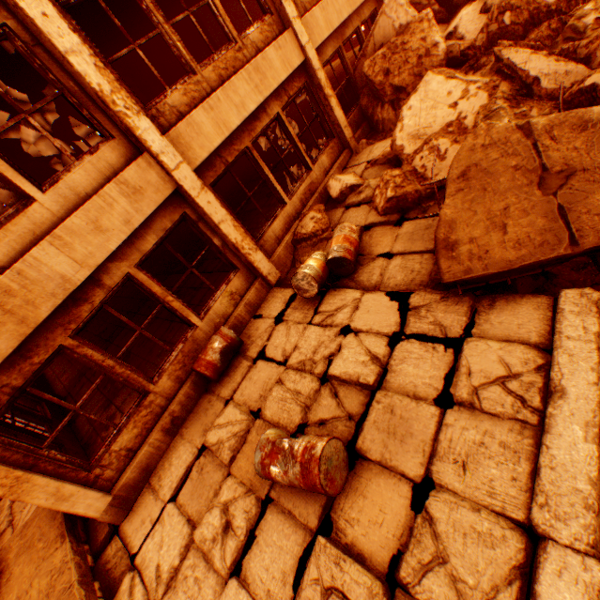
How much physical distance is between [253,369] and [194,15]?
15.7m

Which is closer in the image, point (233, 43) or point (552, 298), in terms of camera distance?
point (552, 298)

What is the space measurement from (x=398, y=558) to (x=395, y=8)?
1054cm

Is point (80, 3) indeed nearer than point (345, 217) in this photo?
Yes

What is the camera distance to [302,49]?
7261 mm

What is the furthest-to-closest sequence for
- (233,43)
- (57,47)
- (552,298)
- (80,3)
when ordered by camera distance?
(233,43) > (80,3) > (57,47) > (552,298)

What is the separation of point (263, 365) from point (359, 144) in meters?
6.91

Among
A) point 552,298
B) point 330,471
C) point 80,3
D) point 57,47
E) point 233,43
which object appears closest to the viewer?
point 330,471

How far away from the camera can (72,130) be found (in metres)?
10.3

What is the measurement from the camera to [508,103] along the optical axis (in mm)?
5231

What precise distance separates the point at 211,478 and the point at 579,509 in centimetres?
414

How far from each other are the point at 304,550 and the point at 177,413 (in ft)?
10.8

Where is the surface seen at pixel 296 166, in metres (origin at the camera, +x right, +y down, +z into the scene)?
(-0.13, -4.60, 10.38)

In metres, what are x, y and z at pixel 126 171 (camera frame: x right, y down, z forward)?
(-2.72, -2.01, 4.71)

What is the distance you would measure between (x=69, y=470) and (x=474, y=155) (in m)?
7.23

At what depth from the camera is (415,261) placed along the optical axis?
5107 mm

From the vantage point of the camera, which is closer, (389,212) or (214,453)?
(214,453)

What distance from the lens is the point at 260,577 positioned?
321 centimetres

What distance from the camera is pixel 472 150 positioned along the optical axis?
398 cm

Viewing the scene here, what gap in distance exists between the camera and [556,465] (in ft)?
8.04

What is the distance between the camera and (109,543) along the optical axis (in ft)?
15.5

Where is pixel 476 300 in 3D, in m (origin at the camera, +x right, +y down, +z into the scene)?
(2.30, 0.01, 3.91)

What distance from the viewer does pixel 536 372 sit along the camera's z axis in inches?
117
